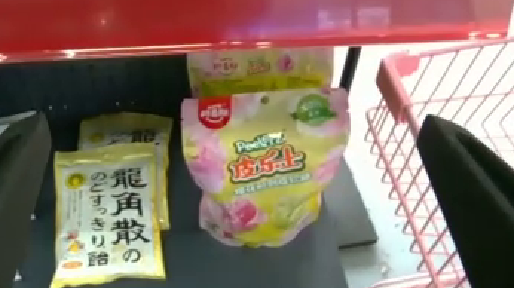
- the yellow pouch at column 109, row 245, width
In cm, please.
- It's about 11.8 cm across.
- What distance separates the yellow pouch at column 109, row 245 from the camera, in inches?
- Looks like 22.4 in.
